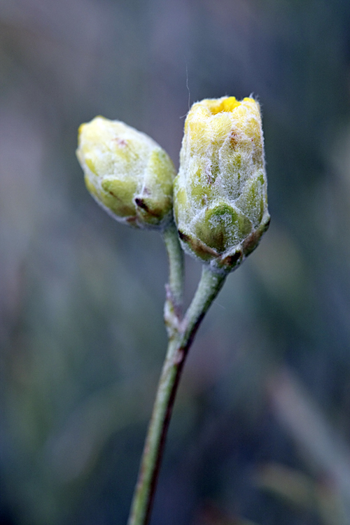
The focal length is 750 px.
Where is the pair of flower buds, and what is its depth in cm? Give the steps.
Location: (197, 186)
Edges: (77, 152), (266, 197)
Apparent size = √((266 - 77)² + (197 - 152)²) = 194 px
Physical size ≈ 1.4 cm
Depth = focal length · physical size / apparent size = 750 · 1.4 / 194 = 5.4 cm
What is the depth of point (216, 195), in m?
0.05
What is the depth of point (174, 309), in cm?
5.6
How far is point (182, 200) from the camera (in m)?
0.05
